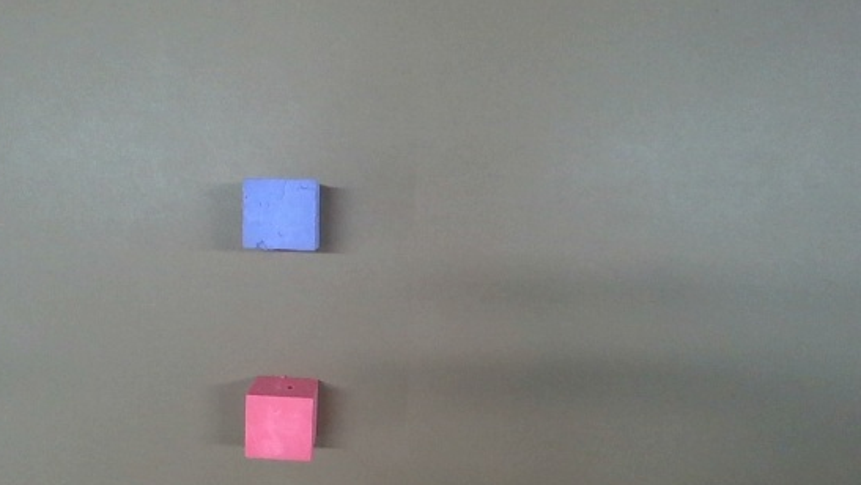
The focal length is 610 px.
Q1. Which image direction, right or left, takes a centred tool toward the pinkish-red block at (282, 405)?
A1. Left.

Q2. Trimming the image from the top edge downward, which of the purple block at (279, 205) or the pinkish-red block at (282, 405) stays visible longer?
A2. The pinkish-red block.

